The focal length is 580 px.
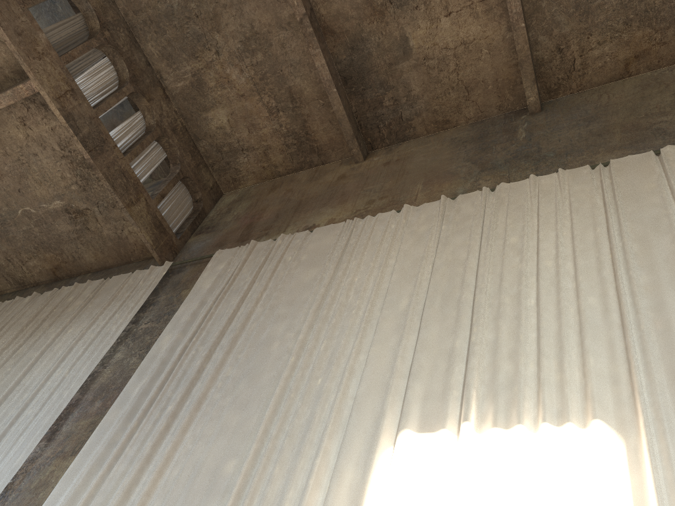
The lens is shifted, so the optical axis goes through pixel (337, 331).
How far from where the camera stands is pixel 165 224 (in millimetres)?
10857

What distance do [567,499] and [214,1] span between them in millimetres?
9798

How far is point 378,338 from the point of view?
6.38m

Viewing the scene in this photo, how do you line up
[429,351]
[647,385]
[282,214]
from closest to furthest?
[647,385] → [429,351] → [282,214]

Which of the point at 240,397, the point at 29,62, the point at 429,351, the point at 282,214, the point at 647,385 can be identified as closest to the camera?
the point at 647,385

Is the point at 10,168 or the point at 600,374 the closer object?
the point at 600,374

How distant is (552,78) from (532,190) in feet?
10.7

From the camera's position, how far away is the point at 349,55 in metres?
10.1

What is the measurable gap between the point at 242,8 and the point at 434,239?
5757 mm

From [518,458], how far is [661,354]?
1.53m

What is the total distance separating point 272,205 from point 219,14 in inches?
132

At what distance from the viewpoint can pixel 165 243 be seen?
1078cm

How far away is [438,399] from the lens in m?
5.38

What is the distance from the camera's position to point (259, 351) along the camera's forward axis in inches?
280

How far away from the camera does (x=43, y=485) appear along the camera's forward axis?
7082 mm

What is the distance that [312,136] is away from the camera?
11243 mm

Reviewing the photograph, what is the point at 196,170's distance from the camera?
11.9 meters

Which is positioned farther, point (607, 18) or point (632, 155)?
point (607, 18)

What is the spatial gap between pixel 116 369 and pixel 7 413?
170cm

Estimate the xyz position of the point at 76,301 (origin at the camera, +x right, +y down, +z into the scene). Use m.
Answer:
(-4.84, -0.56, 10.76)

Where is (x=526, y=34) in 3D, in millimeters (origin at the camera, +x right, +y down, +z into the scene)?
(2885, -4534, 8848)

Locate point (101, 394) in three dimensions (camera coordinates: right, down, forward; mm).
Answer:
(-3327, 900, 8178)
